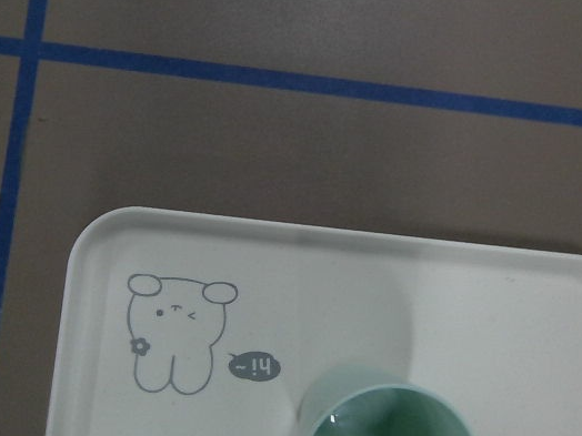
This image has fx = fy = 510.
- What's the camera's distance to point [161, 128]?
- 28.4 cm.
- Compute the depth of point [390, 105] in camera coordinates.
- 29.4 cm.
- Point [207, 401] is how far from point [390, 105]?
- 19.4 cm.
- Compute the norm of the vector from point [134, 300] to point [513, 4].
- 27.4 cm.
